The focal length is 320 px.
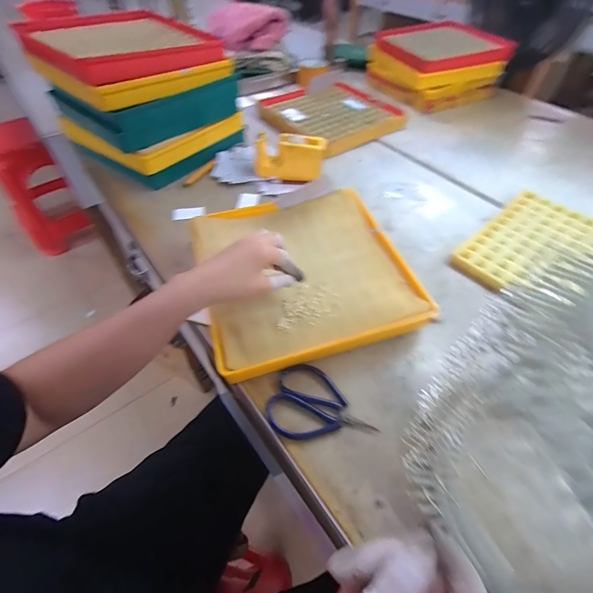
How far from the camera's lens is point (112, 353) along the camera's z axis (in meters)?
0.332

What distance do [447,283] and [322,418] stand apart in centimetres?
29.1

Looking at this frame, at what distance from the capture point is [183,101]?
553 millimetres

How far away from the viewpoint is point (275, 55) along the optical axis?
95.1 centimetres

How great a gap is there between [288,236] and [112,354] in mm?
278

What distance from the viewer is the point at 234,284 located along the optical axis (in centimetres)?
33.2

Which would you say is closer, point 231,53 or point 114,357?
point 114,357

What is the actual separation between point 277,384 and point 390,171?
54.7 centimetres

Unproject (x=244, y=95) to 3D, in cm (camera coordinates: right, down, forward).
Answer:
(-14.7, -56.7, 90.0)

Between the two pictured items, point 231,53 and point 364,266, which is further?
point 231,53

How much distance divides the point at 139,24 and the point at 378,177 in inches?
22.87

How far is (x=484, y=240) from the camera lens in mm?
532

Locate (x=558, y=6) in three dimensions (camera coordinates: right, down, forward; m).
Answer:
(0.781, -0.863, 0.949)

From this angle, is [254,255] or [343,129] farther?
[343,129]

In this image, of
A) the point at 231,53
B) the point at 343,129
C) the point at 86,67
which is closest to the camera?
the point at 86,67

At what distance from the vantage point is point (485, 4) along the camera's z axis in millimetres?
1128

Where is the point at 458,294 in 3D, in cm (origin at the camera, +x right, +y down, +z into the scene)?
(23.7, -0.3, 46.8)

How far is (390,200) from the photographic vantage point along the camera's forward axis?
626mm

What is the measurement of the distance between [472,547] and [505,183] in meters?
0.724

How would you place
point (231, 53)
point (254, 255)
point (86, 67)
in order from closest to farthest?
point (254, 255), point (86, 67), point (231, 53)

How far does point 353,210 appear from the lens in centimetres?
50.4

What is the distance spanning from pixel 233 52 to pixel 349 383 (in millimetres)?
988

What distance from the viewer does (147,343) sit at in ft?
1.107
